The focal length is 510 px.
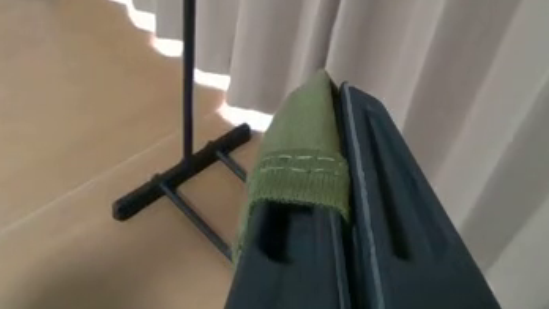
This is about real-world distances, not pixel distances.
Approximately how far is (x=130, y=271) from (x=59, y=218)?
0.640ft

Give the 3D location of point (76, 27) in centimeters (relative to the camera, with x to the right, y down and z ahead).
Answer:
(-53.8, -34.8, 140.0)

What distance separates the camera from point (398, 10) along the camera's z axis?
0.811 meters

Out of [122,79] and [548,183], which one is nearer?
[548,183]

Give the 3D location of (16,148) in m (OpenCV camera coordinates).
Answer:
(-0.571, -0.014, 1.160)

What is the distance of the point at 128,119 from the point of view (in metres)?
1.225

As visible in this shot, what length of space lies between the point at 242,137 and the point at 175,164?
166 mm

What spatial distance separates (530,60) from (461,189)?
310 millimetres

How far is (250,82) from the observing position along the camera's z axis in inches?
45.65

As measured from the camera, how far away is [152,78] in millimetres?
1307

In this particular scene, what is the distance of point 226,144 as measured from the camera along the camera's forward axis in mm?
1197

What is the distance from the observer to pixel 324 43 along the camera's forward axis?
38.39 inches

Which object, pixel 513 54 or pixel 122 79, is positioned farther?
pixel 122 79

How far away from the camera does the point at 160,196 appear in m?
1.113

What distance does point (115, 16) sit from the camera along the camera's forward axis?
4.704 feet

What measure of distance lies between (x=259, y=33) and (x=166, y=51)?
0.418 metres

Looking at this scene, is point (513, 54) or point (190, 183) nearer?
point (513, 54)

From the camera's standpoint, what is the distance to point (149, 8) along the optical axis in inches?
51.84

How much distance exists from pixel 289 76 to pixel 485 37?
0.472 meters

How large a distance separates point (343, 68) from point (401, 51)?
0.111 metres

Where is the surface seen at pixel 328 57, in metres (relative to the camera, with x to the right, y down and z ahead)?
(0.105, -0.185, 0.961)
